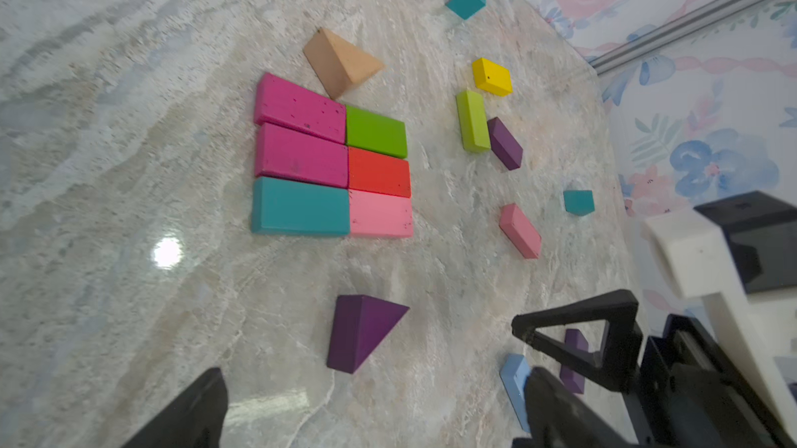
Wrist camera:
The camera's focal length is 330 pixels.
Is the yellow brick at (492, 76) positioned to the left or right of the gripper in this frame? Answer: right
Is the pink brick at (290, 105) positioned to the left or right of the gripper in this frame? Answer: left
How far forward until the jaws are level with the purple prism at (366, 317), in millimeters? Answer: 85 millimeters
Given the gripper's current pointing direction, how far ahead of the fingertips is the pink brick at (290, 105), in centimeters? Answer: 15.1 centimeters
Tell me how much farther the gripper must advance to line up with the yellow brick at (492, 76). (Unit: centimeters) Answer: 35.0 centimeters
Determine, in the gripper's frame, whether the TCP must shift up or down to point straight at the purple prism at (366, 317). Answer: down
